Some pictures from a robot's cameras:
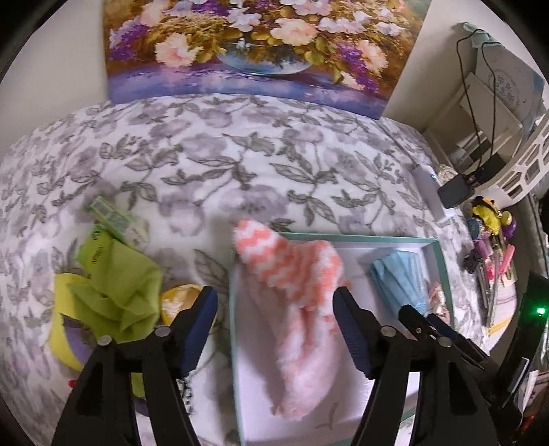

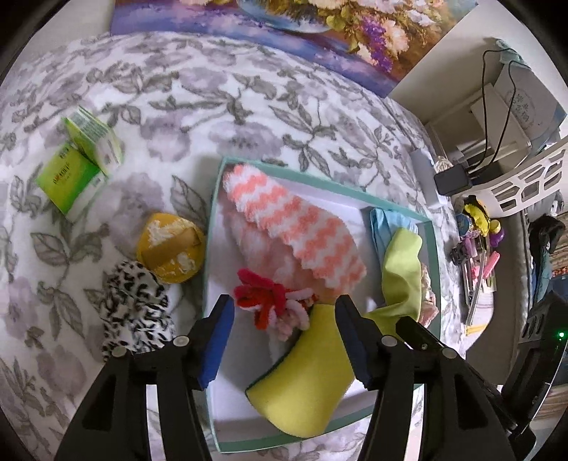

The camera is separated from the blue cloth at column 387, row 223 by 9.1in.
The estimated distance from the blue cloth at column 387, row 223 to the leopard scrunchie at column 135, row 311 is 9.9in.
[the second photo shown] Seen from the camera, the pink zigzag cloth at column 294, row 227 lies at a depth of 6.4in.
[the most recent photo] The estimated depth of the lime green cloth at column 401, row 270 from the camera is 8.5in.
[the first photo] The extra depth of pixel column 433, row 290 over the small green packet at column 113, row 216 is 2.6in.
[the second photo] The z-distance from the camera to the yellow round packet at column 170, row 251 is 5.5in.
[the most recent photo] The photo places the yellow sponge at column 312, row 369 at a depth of 4.8in.
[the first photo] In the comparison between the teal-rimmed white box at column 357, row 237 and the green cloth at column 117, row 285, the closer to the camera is the green cloth.
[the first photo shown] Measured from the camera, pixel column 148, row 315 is 5.8in away.
